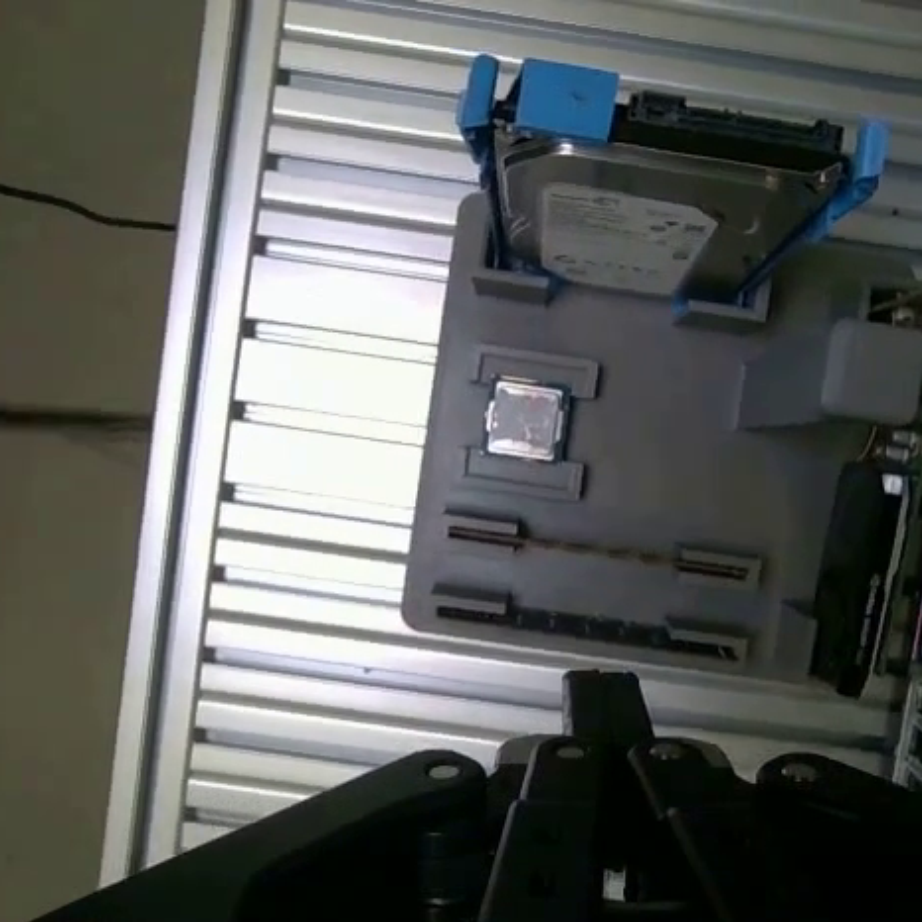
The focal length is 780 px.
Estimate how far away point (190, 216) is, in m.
0.364
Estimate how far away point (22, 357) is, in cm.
115.6
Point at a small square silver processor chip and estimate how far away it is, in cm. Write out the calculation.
Pixel: (525, 410)
Opposite edges: (485, 414), (564, 425)
Span in the image = √((564 - 485)² + (425 - 414)²) = 80 px
Physical span ≈ 3.6 cm
Distance from the camera = focal length · physical span / span in the image = 780 · 3.6 / 80 = 35.1 cm
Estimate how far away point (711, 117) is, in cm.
21.6
